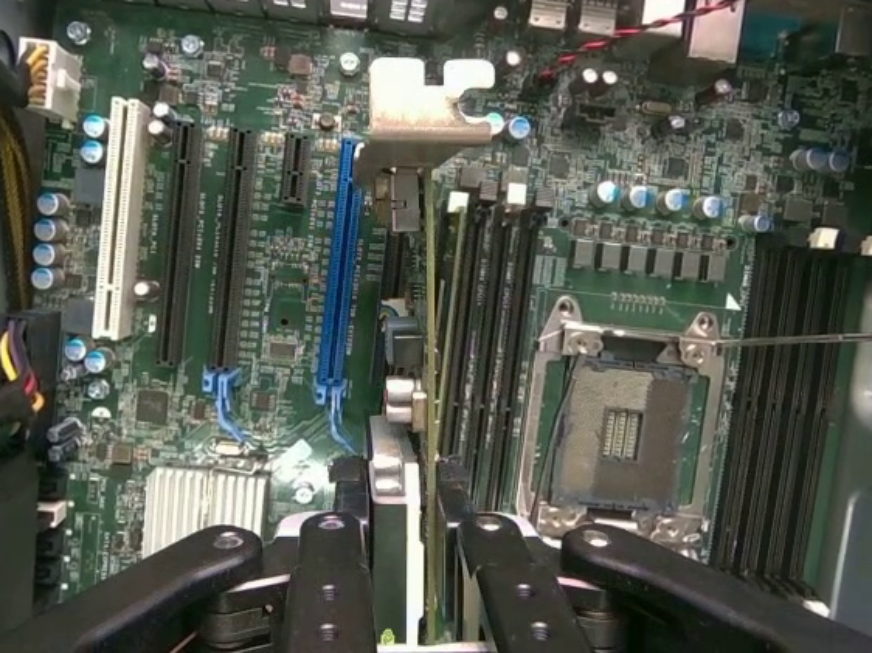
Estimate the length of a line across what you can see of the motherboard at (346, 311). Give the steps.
Actual span ≈ 27.2 cm
Opposite edges: (39, 297), (742, 331)
Apparent span = √((742 − 39)² + (331 − 297)²) = 704 px
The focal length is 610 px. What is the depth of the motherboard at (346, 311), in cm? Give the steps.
Distance = focal length × actual span / apparent span = 610 × 27.2 / 704 = 23.6 cm
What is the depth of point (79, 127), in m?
0.226
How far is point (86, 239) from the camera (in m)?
0.228
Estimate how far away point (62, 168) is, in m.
0.227
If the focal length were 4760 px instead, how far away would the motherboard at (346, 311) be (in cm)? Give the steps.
Distance = focal length × actual span / apparent span = 4760 × 27.2 / 704 = 183.9 cm
